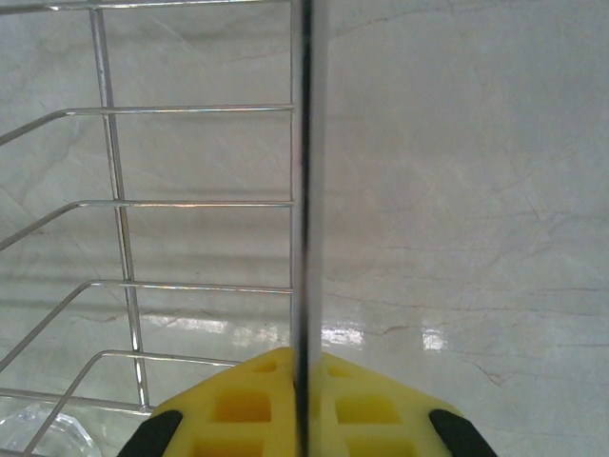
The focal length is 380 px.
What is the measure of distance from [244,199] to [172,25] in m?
0.073

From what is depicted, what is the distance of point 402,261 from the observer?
0.160 m

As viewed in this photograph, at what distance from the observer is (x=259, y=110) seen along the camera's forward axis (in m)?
0.149

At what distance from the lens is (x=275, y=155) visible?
15.4cm

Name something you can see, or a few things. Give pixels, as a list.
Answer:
- rim wire (303, 190)

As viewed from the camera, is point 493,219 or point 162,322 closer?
point 493,219

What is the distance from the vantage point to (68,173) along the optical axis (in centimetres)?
16.8

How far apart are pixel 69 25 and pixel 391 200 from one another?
149 millimetres

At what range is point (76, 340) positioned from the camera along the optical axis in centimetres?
19.5

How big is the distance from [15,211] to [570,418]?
0.910ft

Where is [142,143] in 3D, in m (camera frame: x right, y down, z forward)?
(-0.068, -0.037, 0.160)

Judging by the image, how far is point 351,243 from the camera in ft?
0.526

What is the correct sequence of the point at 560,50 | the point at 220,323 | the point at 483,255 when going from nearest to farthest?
1. the point at 560,50
2. the point at 483,255
3. the point at 220,323

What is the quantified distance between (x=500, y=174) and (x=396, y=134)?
1.70 inches

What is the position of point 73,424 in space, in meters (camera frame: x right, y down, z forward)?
(-0.129, 0.111, 0.212)

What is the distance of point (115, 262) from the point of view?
0.179 meters

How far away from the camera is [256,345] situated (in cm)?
18.1
